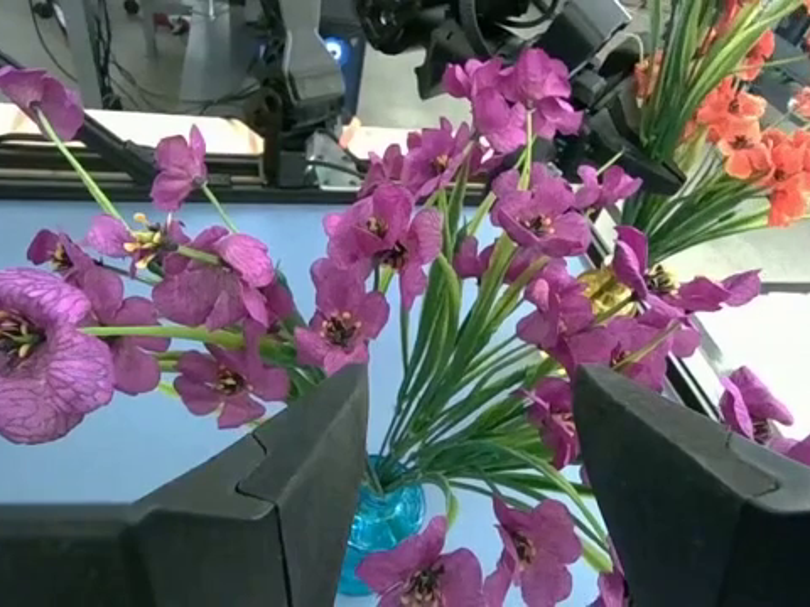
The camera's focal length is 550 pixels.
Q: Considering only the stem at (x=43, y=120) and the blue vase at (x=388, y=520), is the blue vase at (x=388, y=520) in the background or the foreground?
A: The background
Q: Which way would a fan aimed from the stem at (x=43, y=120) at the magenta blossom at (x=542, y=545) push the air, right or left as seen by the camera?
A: Right
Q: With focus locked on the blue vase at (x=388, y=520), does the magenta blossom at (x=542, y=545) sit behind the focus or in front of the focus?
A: In front of the focus
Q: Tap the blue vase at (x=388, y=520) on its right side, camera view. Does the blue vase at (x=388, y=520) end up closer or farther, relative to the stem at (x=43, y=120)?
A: Closer
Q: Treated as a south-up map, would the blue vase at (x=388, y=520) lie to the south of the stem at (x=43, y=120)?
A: No
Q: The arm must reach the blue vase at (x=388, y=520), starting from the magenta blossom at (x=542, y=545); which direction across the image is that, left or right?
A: Left
